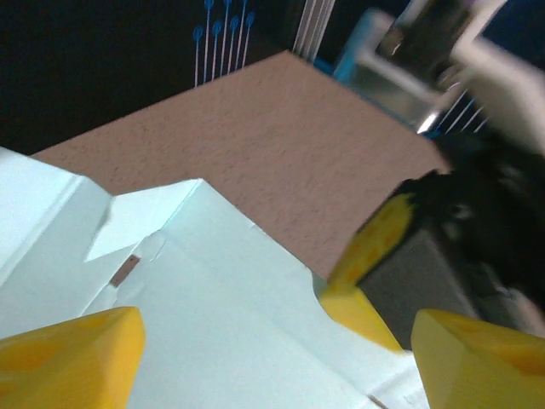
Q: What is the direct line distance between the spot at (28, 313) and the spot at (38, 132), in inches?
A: Best guess: 10.7 inches.
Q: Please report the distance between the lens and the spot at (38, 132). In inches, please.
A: About 14.6 inches.
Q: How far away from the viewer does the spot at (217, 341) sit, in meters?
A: 0.176 meters, roughly.
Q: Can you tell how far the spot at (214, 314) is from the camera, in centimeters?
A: Maybe 17.2 centimeters.
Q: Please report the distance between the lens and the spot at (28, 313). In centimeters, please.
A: Approximately 17.6 centimeters.
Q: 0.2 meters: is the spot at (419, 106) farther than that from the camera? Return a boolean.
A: False
